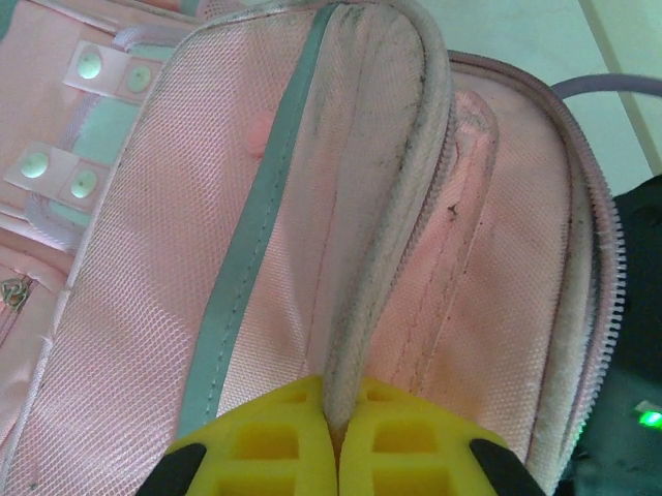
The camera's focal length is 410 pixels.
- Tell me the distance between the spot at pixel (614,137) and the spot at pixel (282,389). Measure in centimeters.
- 56.7cm
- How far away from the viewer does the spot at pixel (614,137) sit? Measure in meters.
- 0.493m
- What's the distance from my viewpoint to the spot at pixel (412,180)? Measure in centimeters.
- 8.1cm
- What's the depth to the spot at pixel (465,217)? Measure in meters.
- 0.098m
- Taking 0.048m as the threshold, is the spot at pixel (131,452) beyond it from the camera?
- yes
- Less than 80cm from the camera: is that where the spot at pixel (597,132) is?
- yes
